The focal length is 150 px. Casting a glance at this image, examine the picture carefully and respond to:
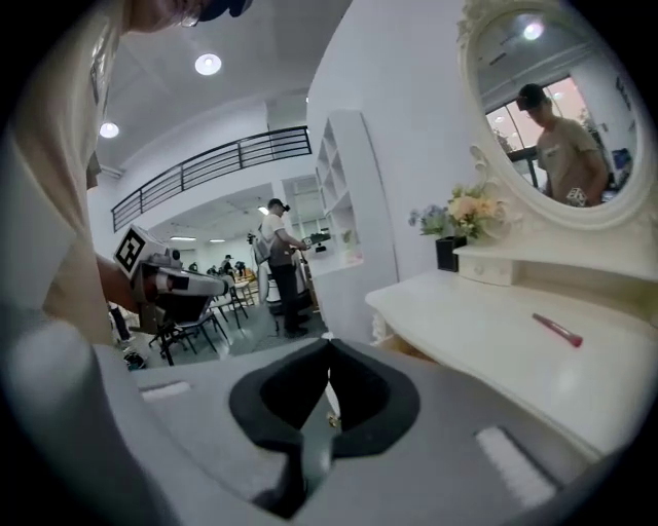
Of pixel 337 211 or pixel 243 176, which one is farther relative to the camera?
pixel 243 176

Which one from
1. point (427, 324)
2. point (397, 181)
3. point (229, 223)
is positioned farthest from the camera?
point (229, 223)

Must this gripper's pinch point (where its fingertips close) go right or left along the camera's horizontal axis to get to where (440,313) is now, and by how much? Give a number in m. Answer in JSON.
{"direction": "right", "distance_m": 0.262}

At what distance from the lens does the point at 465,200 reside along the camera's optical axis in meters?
0.377

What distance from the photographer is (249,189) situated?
3.038 meters

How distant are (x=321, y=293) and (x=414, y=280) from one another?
0.675 metres

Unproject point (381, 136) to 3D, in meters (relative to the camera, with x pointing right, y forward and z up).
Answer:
(0.344, 0.834, 0.830)

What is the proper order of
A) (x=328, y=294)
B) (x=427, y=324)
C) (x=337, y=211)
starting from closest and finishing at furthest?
(x=427, y=324) < (x=328, y=294) < (x=337, y=211)

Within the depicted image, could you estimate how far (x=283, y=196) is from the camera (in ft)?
10.365

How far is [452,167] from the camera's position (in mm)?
460

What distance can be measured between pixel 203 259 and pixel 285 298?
394.0cm

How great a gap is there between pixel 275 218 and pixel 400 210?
1.335 m

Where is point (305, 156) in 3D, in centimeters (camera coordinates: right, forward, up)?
(-54.7, 316.4, 242.1)

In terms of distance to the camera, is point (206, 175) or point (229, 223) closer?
point (206, 175)

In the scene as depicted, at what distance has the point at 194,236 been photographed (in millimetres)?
3866

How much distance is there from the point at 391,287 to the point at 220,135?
16.116 feet

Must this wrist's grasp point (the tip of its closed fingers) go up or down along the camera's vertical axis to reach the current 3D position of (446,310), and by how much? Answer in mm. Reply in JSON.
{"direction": "down", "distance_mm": 61}

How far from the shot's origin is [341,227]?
1755 mm

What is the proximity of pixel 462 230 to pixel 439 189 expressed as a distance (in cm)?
25.8

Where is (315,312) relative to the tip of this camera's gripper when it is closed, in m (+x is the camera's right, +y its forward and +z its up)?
(-0.217, 2.218, -0.734)

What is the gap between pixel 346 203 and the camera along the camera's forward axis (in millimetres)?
1531

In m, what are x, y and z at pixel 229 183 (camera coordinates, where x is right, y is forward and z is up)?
(-2.224, 2.908, 1.750)

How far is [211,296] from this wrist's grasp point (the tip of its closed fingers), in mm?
193

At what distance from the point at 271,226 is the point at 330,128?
3.730ft

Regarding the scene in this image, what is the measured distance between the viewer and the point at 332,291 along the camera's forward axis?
108.4 centimetres

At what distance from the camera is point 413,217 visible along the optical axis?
2.176 feet

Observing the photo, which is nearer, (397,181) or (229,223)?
(397,181)
